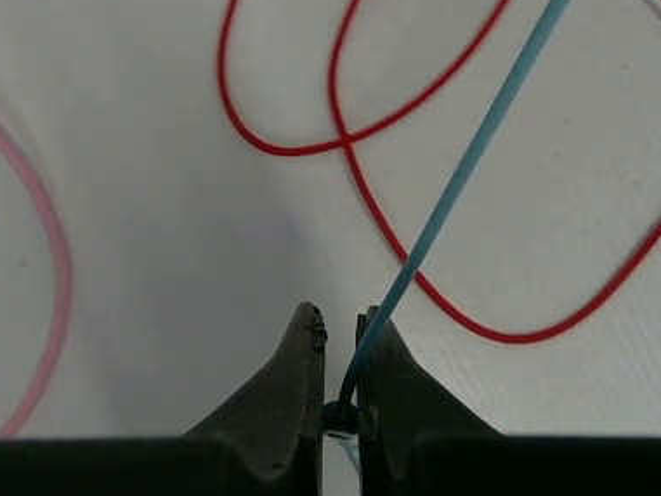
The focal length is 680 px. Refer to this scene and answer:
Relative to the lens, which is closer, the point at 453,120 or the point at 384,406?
the point at 384,406

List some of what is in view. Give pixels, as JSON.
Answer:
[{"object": "thin light blue cable", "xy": [510, 89]}]

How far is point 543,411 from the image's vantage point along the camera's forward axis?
0.709 ft

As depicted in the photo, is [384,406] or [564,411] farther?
[564,411]

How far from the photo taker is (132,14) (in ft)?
0.765

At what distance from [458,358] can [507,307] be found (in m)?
0.023

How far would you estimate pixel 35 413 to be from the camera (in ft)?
0.707

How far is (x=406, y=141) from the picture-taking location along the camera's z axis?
0.228m

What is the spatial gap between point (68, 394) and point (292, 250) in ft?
0.271

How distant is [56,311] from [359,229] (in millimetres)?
100

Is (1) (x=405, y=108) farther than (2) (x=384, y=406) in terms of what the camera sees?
Yes

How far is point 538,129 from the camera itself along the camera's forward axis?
0.229 metres

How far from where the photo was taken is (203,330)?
0.719 feet

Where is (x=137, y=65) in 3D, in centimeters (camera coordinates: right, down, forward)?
(-6.5, -6.2, 23.1)

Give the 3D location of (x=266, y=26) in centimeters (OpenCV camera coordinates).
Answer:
(-2.2, -7.6, 23.3)

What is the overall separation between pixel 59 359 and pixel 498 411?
13.9cm

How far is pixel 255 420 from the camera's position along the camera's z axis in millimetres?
86

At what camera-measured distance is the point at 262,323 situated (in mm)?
220
